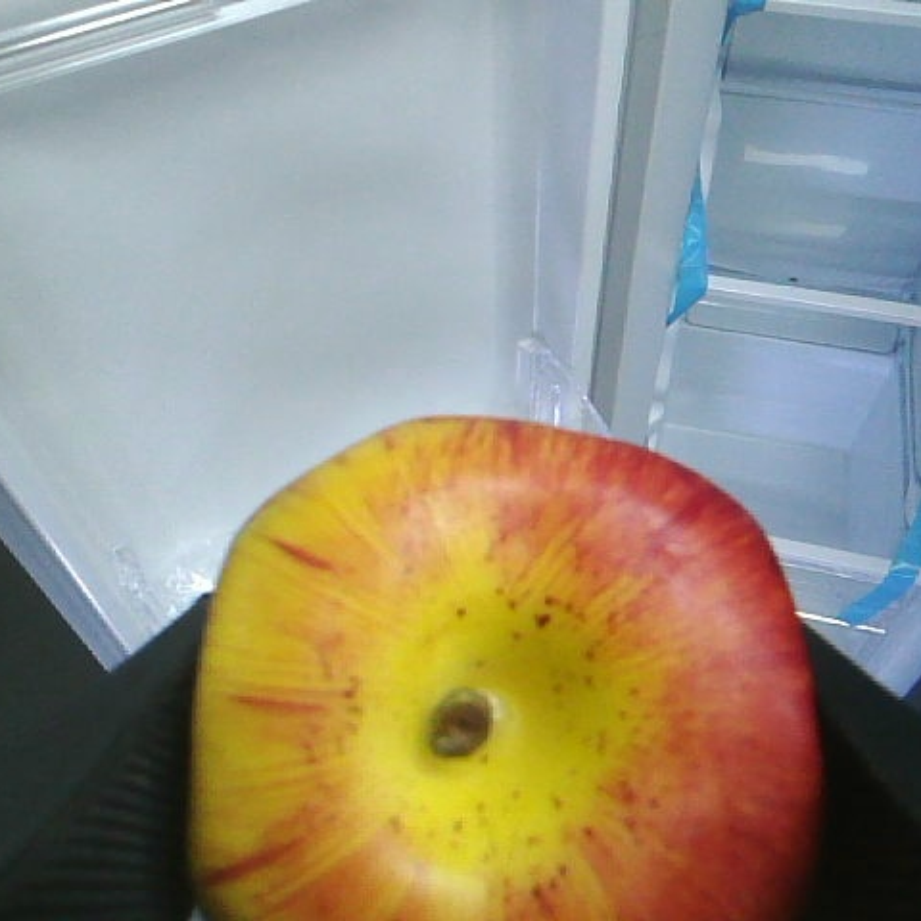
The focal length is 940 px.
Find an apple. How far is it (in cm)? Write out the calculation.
Pixel: (505, 685)
Edge pixels: (200, 668), (808, 668)
Size in pixels = 808 - 200 = 608 px
Physical size ~ 5.8 cm
Distance = focal length * physical size / size in pixels = 940 * 5.8 / 608 = 9.0 cm
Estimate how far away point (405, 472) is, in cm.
9.5
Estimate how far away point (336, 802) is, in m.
0.08
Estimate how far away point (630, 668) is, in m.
0.09
